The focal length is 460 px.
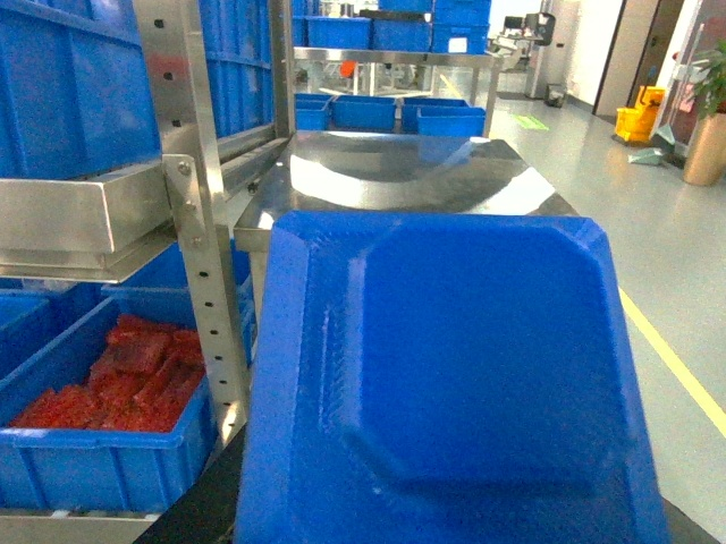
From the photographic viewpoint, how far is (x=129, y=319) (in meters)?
1.084

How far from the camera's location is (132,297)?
43.38 inches

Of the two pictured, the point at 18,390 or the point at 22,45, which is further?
the point at 18,390

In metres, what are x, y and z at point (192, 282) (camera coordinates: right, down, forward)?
(-0.248, -0.001, 0.627)

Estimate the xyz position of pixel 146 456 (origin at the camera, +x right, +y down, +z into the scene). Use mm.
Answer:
(-343, 264, 692)

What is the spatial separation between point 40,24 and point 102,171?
0.169 m

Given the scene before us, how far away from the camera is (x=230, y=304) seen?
669mm

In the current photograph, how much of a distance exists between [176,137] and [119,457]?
49.2 cm

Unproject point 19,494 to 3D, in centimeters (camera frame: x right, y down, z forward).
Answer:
(-56.3, 33.8, 72.8)

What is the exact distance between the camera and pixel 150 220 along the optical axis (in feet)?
1.691

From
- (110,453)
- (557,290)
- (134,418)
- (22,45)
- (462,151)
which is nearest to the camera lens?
(557,290)

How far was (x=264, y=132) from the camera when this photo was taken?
1073mm

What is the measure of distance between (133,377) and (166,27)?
2.334 feet

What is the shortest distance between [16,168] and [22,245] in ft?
0.253

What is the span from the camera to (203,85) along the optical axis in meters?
0.525

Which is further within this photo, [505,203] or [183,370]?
[183,370]

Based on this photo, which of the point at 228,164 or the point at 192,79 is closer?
the point at 192,79

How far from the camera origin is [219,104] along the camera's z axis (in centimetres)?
87.8

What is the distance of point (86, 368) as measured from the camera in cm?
98.3

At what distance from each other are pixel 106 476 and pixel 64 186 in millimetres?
505

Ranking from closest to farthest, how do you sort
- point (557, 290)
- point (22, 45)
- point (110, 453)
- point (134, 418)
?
point (557, 290) → point (22, 45) → point (110, 453) → point (134, 418)

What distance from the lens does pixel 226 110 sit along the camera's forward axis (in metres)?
0.903

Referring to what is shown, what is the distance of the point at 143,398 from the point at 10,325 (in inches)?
14.63
